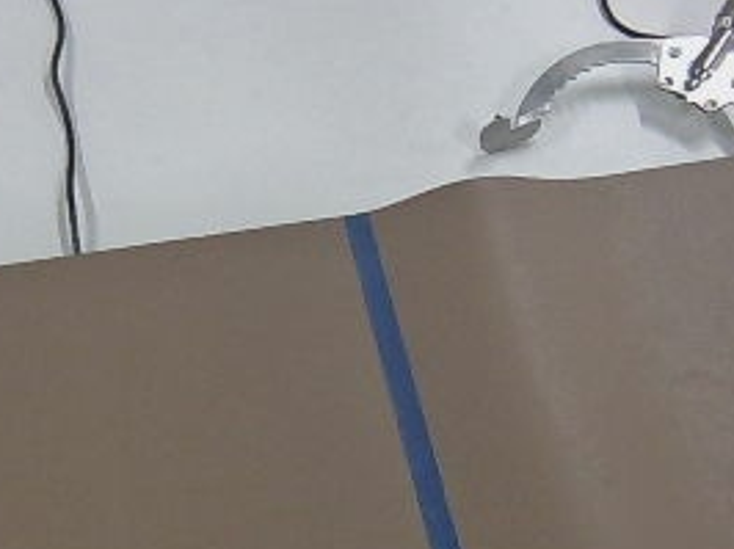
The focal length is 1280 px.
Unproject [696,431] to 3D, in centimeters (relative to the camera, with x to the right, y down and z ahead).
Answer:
(12.0, 5.7, 46.6)

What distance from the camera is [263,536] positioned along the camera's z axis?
0.43 meters

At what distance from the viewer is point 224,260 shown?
0.49 meters

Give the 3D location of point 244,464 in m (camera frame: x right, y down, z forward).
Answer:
(-0.043, 0.067, 0.448)

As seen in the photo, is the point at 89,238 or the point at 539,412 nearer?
the point at 539,412

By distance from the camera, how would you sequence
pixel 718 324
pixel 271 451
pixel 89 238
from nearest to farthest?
pixel 271 451 < pixel 718 324 < pixel 89 238

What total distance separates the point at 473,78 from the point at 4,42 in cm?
24.8

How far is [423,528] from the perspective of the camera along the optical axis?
0.44 meters

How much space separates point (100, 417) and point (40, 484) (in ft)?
0.10

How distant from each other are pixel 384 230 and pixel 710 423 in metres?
0.14

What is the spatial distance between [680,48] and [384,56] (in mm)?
155

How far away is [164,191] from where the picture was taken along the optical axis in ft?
2.10

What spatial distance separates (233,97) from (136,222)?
3.67 inches

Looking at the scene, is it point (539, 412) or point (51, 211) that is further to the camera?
point (51, 211)

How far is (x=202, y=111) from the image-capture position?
2.206ft

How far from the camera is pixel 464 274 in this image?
0.50 metres

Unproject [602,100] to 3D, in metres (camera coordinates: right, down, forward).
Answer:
(0.124, -0.091, 0.690)

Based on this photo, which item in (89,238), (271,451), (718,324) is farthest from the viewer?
(89,238)

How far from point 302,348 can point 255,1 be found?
11.94 inches

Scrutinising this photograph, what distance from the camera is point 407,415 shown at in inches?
18.19

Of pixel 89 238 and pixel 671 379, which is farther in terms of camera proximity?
pixel 89 238

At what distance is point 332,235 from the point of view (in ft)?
1.65

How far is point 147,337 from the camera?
47.4 cm
